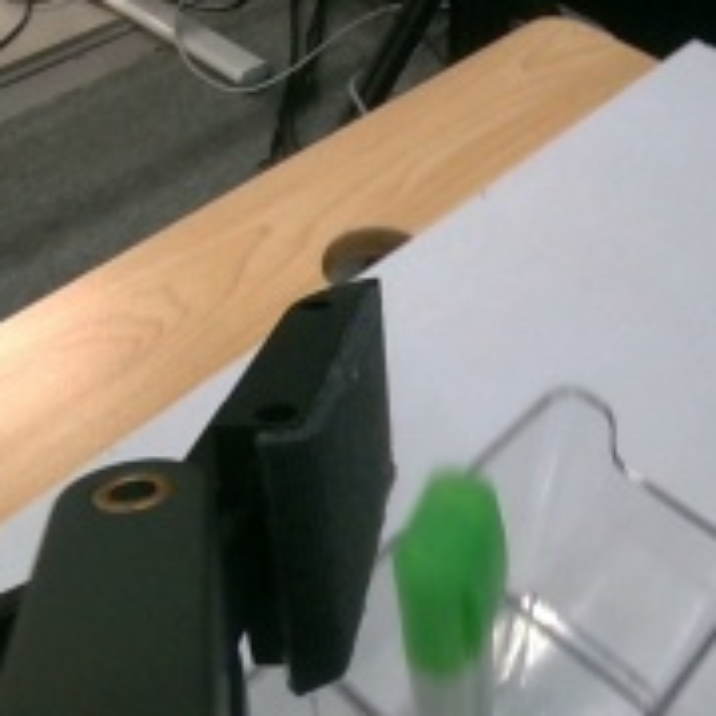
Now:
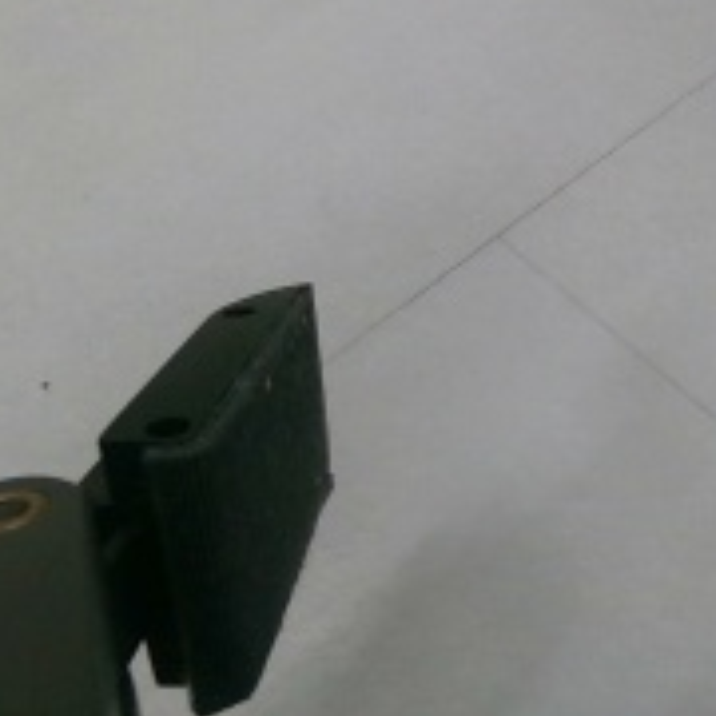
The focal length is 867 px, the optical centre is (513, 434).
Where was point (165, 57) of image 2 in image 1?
out of view
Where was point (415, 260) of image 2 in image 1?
out of view
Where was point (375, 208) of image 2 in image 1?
out of view
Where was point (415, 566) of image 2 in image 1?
out of view
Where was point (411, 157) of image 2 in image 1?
out of view
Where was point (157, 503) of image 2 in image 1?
on the gripper
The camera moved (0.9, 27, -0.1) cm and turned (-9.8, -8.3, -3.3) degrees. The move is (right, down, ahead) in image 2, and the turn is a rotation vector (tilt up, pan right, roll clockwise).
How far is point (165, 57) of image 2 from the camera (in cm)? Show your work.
Same point in image 1: out of view, so can't triangulate
Depth by eye ≈ 18.9 cm
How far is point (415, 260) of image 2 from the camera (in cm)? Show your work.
Same point in image 1: out of view, so can't triangulate
Depth by eye ≈ 16.5 cm
